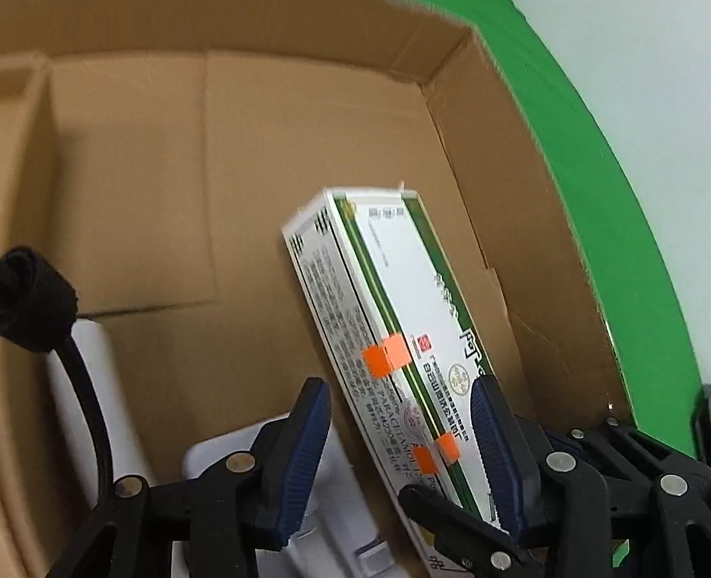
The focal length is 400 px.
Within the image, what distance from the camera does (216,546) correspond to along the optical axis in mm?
54

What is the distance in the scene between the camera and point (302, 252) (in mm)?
165

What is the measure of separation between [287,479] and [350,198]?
0.105 meters

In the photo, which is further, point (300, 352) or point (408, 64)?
point (408, 64)

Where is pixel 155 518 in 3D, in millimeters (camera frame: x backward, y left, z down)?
(-65, 43, 47)

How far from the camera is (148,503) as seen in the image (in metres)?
0.067

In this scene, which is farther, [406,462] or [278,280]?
[278,280]

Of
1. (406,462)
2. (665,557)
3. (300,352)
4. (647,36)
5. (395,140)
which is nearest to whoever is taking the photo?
(665,557)

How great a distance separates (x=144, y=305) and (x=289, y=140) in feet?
0.403

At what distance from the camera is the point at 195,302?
167 millimetres

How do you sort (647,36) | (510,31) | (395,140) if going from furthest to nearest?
(510,31), (647,36), (395,140)

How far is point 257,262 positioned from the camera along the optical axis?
0.605 feet

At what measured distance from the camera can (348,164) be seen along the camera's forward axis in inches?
9.05

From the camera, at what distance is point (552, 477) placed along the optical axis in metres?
0.066

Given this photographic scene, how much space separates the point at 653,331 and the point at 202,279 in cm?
46.9

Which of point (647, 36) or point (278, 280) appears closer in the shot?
point (278, 280)

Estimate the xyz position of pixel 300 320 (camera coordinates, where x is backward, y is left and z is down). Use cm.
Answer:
(-18.3, 2.6, 1.5)

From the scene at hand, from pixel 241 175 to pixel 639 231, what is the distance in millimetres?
519

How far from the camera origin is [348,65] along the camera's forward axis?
246mm

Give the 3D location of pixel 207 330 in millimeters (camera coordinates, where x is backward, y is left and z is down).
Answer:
(-165, 66, 18)

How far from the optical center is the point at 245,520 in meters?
0.066

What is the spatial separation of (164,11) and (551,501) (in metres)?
0.265

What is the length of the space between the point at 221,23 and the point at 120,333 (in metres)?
0.178
